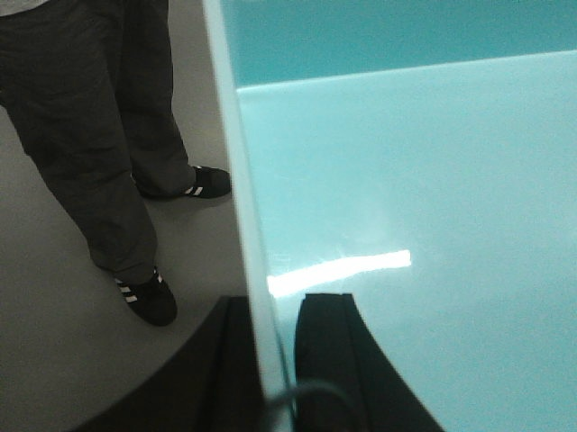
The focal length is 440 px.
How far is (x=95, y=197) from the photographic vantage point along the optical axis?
835 mm

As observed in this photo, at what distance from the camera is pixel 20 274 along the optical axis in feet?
3.81

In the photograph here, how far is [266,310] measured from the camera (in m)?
0.10

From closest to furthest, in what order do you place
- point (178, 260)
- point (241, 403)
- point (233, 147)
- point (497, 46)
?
point (241, 403), point (233, 147), point (497, 46), point (178, 260)

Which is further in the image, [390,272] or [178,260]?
[178,260]

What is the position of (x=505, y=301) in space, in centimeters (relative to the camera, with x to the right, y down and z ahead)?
(9.9, 4.6, 19.5)

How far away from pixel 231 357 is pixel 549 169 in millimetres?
195

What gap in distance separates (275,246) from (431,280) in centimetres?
7.0

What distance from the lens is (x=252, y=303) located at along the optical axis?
9.7cm

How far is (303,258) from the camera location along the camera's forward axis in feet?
0.65

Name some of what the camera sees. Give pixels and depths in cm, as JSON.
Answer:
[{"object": "blue bin", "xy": [406, 180], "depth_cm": 20.5}]

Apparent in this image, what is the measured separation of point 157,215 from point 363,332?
4.104 ft

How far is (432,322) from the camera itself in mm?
187

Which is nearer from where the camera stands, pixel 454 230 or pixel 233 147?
pixel 233 147

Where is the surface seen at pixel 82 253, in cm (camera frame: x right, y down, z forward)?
(-52.4, 15.4, 121.1)

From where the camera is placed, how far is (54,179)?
77.5 cm

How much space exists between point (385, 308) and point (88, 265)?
1156 mm

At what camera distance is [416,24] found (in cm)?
21.5
